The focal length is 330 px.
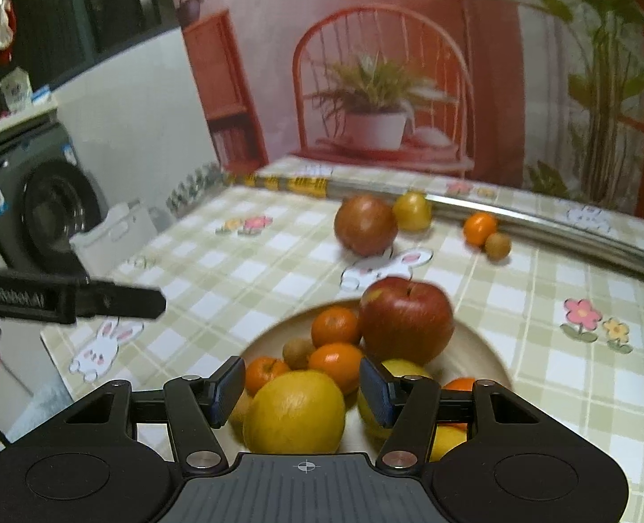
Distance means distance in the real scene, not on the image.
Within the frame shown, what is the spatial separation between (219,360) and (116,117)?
55.23 inches

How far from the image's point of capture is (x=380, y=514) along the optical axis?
42mm

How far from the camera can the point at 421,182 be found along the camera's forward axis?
1.634 ft

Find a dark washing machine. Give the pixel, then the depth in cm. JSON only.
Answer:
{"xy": [41, 204], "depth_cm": 101.7}

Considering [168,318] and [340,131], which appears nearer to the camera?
[168,318]

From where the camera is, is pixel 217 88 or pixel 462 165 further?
pixel 217 88

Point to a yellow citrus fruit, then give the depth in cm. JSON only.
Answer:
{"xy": [293, 414], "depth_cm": 14.5}

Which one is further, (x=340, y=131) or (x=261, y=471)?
(x=340, y=131)

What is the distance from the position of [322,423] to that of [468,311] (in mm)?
178

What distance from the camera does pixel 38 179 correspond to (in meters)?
0.912

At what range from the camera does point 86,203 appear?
3.923ft

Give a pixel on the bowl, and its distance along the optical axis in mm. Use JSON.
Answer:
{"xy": [483, 352], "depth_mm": 203}

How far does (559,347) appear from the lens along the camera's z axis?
21.3cm

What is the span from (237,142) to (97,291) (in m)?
0.847

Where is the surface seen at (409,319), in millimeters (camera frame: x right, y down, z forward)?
(53, 34, 193)

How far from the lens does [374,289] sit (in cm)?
21.9

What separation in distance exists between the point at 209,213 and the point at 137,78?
107.1 cm

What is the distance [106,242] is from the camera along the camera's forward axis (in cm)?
101.3

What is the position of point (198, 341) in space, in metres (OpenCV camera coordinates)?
(-0.114, 0.073, 0.287)

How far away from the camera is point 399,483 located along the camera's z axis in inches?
1.96
